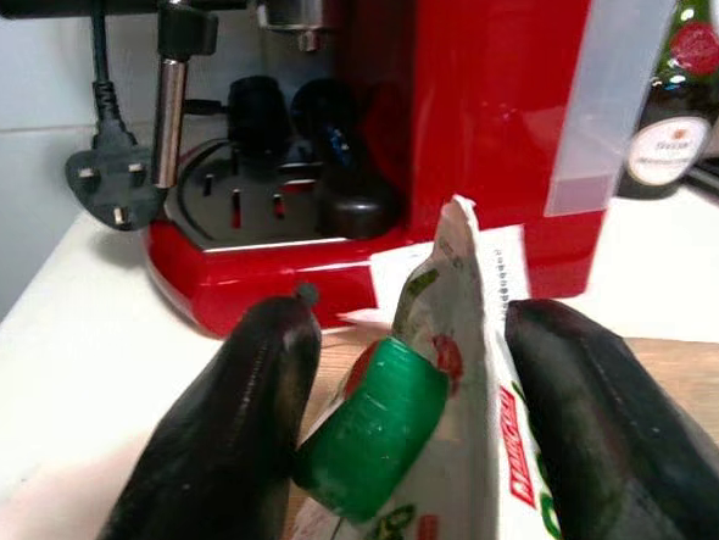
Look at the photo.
Relative to the point at (x=506, y=182), how far back does the point at (x=53, y=196) sit?
Approximately 18.5cm
From the camera, how far is the point at (x=494, y=390)?
Approximately 7.2cm
the depth at the red coffee machine located at (x=464, y=131)?
Approximately 20.7cm
So how far away from us is the green-capped carton located at (x=447, y=429) in this picture?
Approximately 8.1cm
Which one is deeper in the image, the point at (x=338, y=148) or the point at (x=189, y=298)?
The point at (x=338, y=148)
From the camera, how far is the point at (x=444, y=155)?
Approximately 21.2cm
How far away from the viewer does the point at (x=555, y=345) sit?
Approximately 7.5cm
